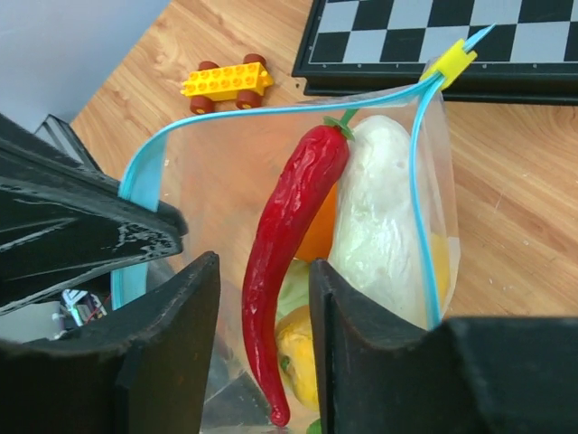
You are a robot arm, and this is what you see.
[request] Looking at this photo, would you say point (x=26, y=195) is nearer to the camera than the yellow toy car near (x=228, y=80)?
[reply] Yep.
[request] How far back from the lens is point (x=481, y=56)? Measure in centimetres. Roughly is fine. Digits only.
[reply] 32
[request] need distance the red pepper near (x=293, y=227) to the yellow fruit near (x=302, y=353)
Measure in centimetres. Roughly is fine. Digits only.
[reply] 7
[request] Compare the depth of point (x=172, y=361) and the yellow fruit near (x=302, y=353). Which is farther?
[reply] yellow fruit near (x=302, y=353)
[request] So is the white radish near (x=378, y=227) further from the camera than 10 centimeters, would you say?
[reply] Yep.
[request] What's the depth to the red pepper near (x=293, y=227)? Measure in centimetres. Roughly is fine. Digits only.
[reply] 18
[request] Check whether the distance from the camera to point (x=374, y=309) exceeds 20 centimeters.
[reply] Nope.
[request] Can you tell if point (x=336, y=146) is more than 30 centimeters away from the camera?
[reply] Nope.
